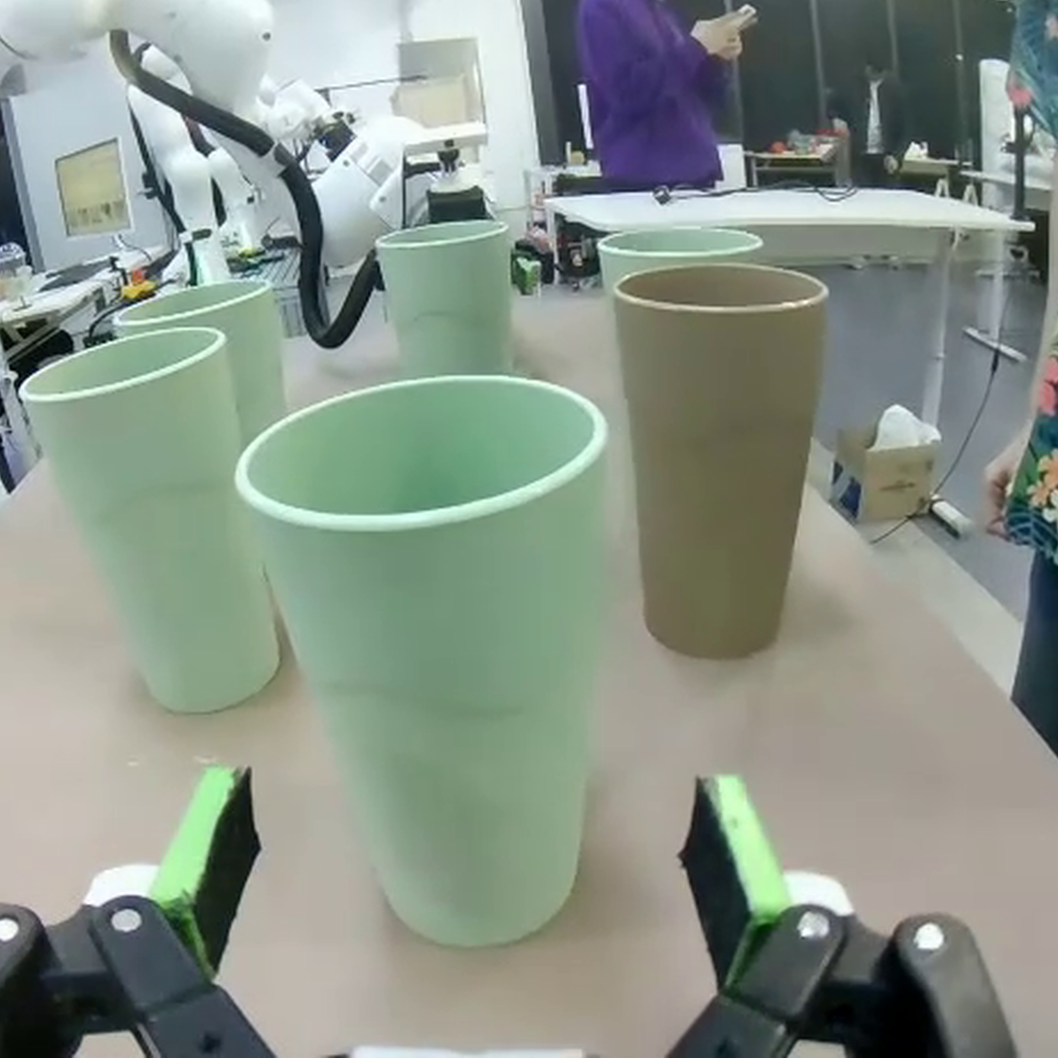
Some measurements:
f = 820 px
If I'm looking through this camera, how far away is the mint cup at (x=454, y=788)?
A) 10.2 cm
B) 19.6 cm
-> B)
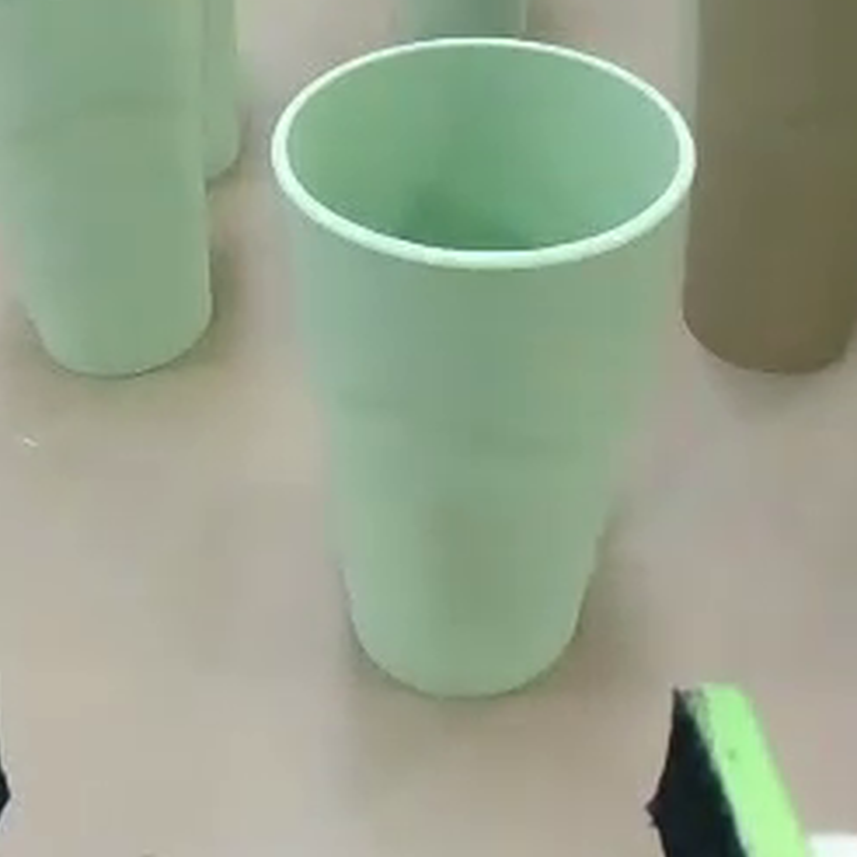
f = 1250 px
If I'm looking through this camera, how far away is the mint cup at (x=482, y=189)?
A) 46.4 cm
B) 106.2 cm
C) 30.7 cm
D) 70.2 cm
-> C)
